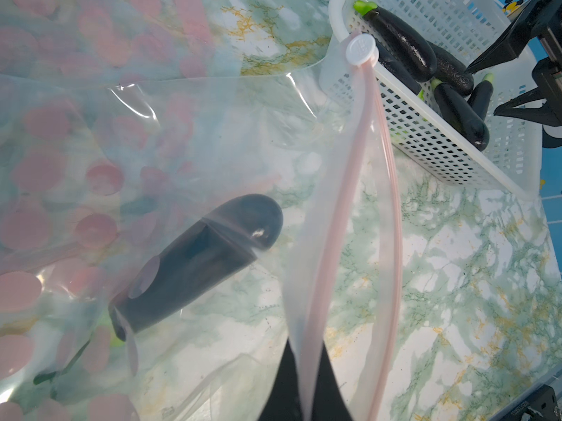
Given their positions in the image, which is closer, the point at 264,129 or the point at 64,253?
the point at 64,253

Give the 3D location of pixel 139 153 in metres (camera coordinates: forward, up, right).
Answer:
(0.231, 0.051, -0.131)

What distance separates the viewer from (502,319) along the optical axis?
1.261 ft

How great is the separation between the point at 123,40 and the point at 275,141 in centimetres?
17.4

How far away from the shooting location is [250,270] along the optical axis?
0.253 m

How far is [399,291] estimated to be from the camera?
1.027ft

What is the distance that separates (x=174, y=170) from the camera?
239 mm

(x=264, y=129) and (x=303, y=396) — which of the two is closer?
(x=303, y=396)

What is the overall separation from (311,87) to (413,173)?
205 mm

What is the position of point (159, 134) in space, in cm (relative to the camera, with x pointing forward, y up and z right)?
(23.8, 7.1, -11.7)

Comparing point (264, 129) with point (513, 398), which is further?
point (513, 398)

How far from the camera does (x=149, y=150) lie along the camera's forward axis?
23.4 centimetres

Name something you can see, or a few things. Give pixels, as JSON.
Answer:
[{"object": "clear zip-top bag", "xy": [207, 128]}]

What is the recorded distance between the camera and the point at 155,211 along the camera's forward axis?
0.752ft

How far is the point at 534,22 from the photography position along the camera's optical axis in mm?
198

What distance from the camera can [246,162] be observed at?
0.265 m

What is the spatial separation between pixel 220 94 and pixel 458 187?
16.23 inches

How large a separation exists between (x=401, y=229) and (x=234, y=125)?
262 mm
